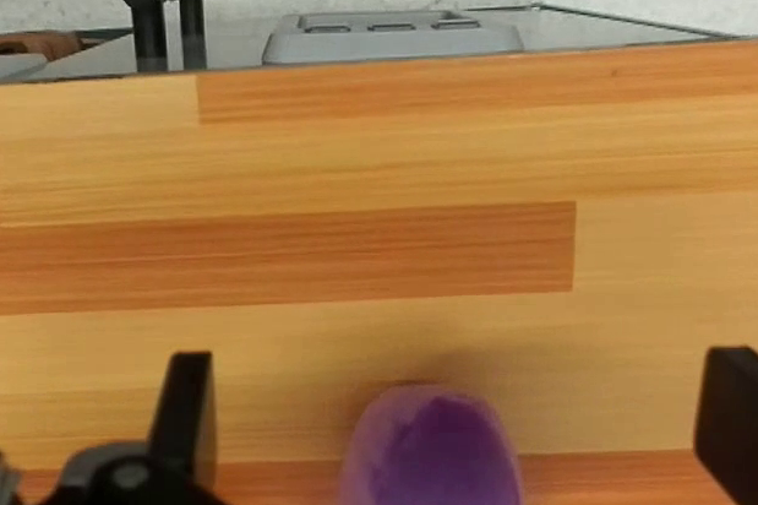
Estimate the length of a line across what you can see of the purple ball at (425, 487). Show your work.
Physical span ≈ 5.9 cm
Edge pixels: (338, 487), (522, 487)
Span in the image = 522 - 338 = 184 px
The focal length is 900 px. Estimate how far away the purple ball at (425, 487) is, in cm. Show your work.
Depth = focal length · physical span / span in the image = 900 · 5.9 / 184 = 28.9 cm
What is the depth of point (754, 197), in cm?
29.1
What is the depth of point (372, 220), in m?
0.295
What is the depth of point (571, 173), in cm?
28.9
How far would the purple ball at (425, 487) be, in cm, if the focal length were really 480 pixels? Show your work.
Depth = focal length · physical span / span in the image = 480 · 5.9 / 184 = 15.4 cm
